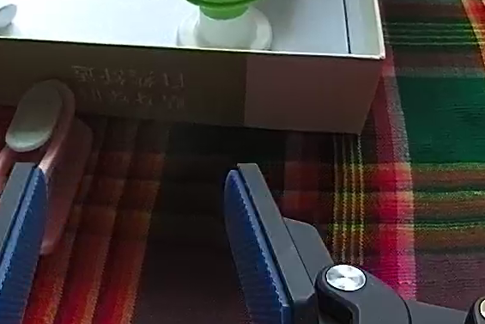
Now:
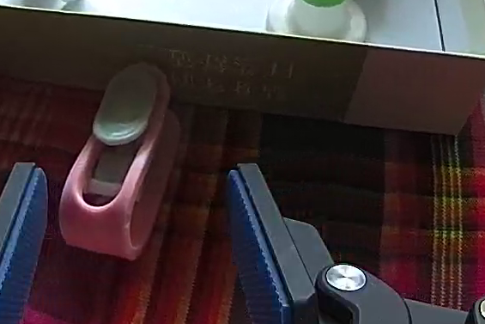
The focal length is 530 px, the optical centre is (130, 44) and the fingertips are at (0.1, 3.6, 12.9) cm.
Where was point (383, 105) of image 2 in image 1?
[278, 108]
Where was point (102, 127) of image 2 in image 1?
[12, 138]
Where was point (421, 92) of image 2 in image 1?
[311, 94]
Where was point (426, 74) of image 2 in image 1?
[316, 77]
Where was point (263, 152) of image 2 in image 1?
[169, 157]
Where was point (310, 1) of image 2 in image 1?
[210, 15]
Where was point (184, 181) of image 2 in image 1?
[94, 185]
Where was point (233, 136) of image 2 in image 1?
[141, 143]
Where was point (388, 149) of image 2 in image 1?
[290, 150]
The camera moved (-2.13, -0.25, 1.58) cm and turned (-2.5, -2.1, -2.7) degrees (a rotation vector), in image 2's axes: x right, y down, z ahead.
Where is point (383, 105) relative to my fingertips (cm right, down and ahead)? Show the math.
In image 1: (278, 108)
Lens distortion: too large to triangulate
Estimated depth ≈ 13.0 cm
Right of the camera ≈ 6.8 cm
Down from the camera ≈ 1.6 cm
From the fingertips = (right, down, depth) − fingertips = (6.8, 1.6, 13.0) − (0.1, 3.6, 12.9) = (6.7, -2.0, 0.1) cm
Between the fingers? no
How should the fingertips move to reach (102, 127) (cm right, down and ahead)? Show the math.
In image 1: (12, 138)
Lens distortion: small
Corrected for the turn = (12, 138) rotated by (2.5, 2.1, 2.7) degrees = (29, 109)
Parallax in x = 29 − 102 = -73 px
Pixels from centre = 29 − 130 = -101 px
Depth = (focal length × move right − pixels from centre × move ahead) ÷ parallax = (530 × (-2.13) − (-101) × 1.58) ÷ (-73) = (-1128.9 − (-159.58)) ÷ (-73) = -969.32 ÷ (-73) = 13.3 cm
Right of the camera = (x − centre x) × depth ÷ focal length = (102 − 130) × 13.3 ÷ 530 = -0.7 cm
Down from the camera = (y − centre y) × depth ÷ focal length = (127 − 44) × 13.3 ÷ 530 = 2.1 cm
From the fingertips = (right, down, depth) − fingertips = (-0.7, 2.1, 13.3) − (0.1, 3.6, 12.9) = (-0.8, -1.5, 0.4) cm
Between the fingers? maybe
